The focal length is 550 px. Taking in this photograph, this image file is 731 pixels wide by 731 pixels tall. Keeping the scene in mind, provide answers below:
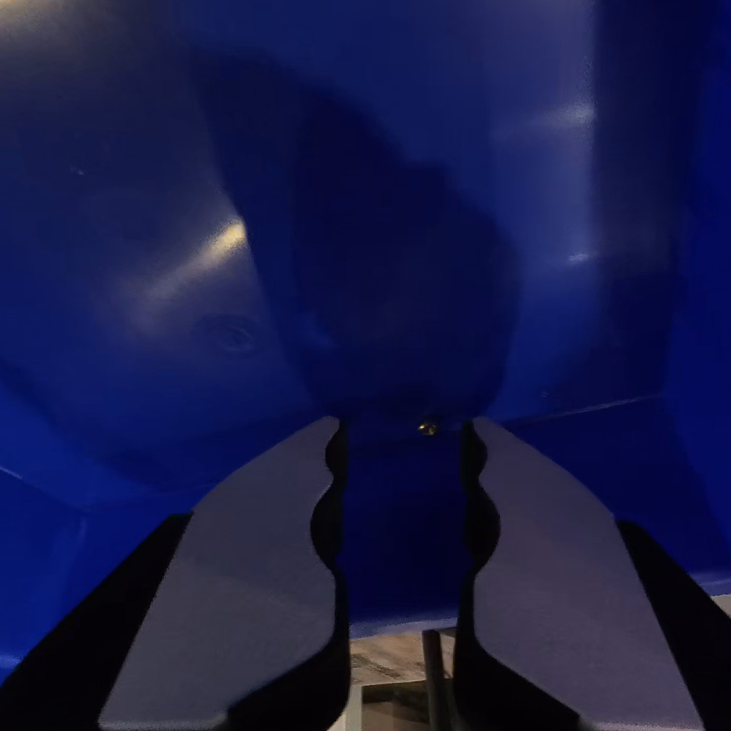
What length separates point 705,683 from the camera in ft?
0.193

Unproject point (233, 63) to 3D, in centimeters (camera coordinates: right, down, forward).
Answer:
(-1.7, -3.9, 8.4)

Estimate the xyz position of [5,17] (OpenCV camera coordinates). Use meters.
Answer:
(-0.044, -0.042, 0.081)

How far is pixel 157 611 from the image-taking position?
0.073 meters

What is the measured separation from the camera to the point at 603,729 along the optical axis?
54 millimetres

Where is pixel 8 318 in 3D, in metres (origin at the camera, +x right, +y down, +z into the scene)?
(-0.071, -0.007, 0.120)

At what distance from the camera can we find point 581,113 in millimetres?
86

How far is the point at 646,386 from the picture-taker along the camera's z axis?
0.134 m

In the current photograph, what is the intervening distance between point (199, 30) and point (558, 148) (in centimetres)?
5.3

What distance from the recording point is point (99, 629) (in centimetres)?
7.1

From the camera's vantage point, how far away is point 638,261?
0.106 m

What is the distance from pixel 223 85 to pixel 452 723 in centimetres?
70.6

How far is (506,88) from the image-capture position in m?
0.085

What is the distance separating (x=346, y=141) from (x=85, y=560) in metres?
0.156

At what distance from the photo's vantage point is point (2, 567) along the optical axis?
15.8 centimetres
